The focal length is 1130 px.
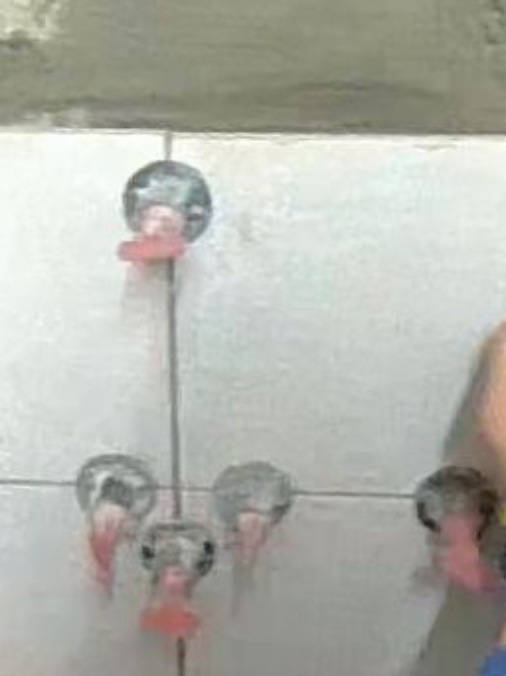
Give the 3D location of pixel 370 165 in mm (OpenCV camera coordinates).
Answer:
(42, -62, 402)

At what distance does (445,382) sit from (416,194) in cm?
7.7

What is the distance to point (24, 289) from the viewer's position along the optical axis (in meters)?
0.43

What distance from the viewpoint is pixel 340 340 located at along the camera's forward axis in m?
0.43

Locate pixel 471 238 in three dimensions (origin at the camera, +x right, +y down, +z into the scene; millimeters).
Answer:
(79, -36, 411)

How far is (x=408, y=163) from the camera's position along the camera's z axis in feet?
1.32

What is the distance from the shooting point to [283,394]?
0.45m

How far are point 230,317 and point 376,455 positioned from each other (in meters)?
0.08

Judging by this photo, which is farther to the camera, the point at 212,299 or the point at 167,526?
the point at 167,526

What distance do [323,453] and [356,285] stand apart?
0.07 metres

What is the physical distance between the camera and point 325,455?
0.46 m

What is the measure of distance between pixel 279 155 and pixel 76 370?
12.0cm

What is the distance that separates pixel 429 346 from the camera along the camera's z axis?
1.417 ft

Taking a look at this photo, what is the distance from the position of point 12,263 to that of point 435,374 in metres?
0.17

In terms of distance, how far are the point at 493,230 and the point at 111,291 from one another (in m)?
0.14

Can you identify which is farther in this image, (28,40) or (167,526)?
(167,526)

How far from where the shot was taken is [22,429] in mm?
458

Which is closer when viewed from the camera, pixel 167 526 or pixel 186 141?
pixel 186 141

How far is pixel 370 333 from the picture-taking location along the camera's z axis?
0.43 m

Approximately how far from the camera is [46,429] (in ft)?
1.50

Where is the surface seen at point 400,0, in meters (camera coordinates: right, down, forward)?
(0.051, -0.117, 0.391)
